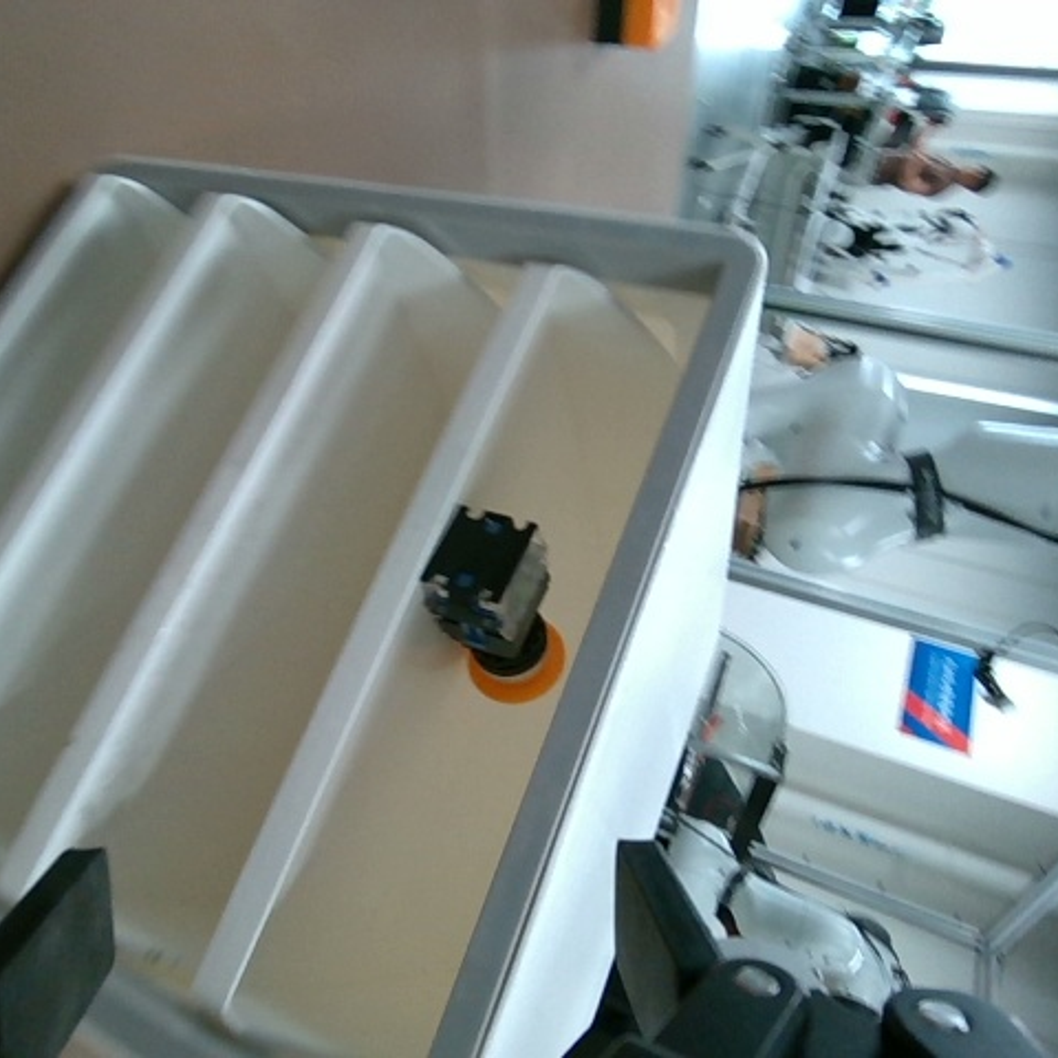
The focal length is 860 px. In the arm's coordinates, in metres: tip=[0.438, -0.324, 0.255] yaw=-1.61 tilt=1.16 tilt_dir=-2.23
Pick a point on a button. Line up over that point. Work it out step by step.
Button: at (490, 600)
Spot straight below the gripper: left of the picture
Error right in the picture: about 0.106 m
Error up in the picture: about -0.025 m
Picture right, in the arm's axes = (cos(yaw), sin(yaw)) = (cos(-1.61), sin(-1.61)) = (-0.039, -0.999)
Picture up, in the arm's axes = (-sin(yaw), cos(yaw)) = (0.999, -0.039)
Move = error right * picture right + error up * picture up = 0.106 * (-0.039, -0.999) + (-0.025) * (0.999, -0.039) = (-0.029, -0.105) m
Goal = tip + move = (0.438, -0.324) + (-0.029, -0.105) = (0.409, -0.429) m
Distance to move = sqrt((-0.029)^2 + (-0.105)^2) = 0.109 m
Already lined up (within 0.02 m)? 0.109 >= 0.02, so no
